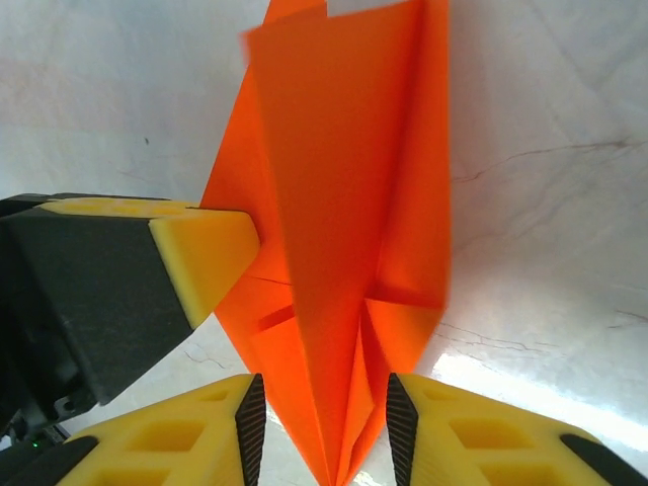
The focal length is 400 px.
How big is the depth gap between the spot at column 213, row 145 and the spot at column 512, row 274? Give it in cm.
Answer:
~7.0 cm.
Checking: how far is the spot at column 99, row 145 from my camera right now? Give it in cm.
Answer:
~25.4 cm.
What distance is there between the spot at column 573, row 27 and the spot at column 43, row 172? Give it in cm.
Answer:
~35.4 cm.
